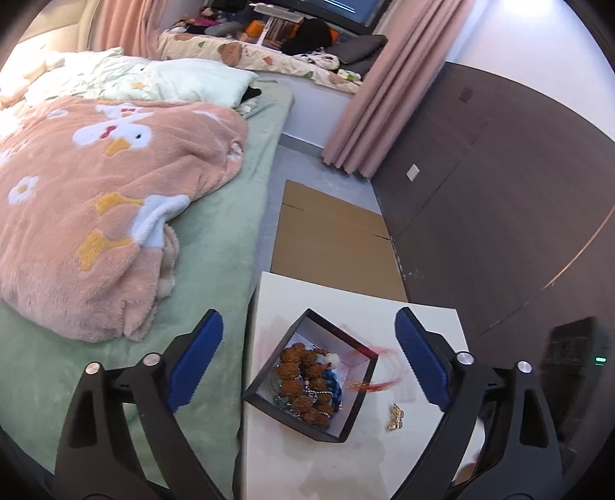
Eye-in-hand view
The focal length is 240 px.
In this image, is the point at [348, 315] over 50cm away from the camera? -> no
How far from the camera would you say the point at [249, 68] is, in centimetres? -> 122.0cm
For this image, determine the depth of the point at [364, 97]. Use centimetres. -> 125.8cm
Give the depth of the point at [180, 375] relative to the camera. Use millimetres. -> 66mm
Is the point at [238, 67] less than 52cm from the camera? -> no
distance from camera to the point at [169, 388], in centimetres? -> 5.8cm
